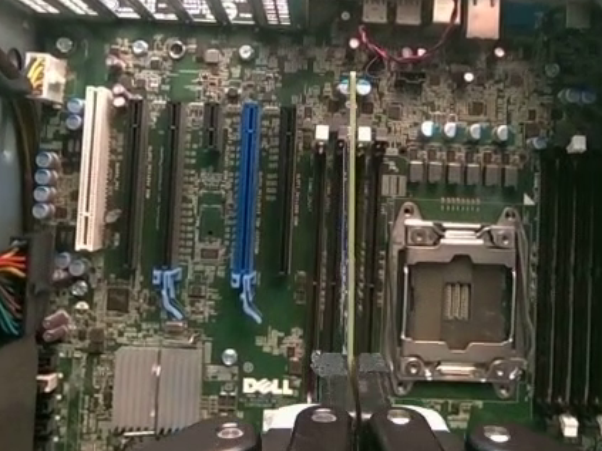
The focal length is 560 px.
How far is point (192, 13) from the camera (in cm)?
29.1
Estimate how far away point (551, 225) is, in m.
0.308
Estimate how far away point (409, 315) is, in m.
0.302
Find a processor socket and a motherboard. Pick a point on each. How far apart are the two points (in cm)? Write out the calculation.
Processor socket: at (456, 303), depth ≈ 30.3 cm
Motherboard: at (228, 172), depth ≈ 30.8 cm
Offset across the image ≈ 14.3 cm
Depth offset = 30.8 - 30.3 = 0.5 cm
Distance = sqrt(offset across the image^2 + depth offset^2) = sqrt(14.3^2 + 0.5^2) = 14.3 cm
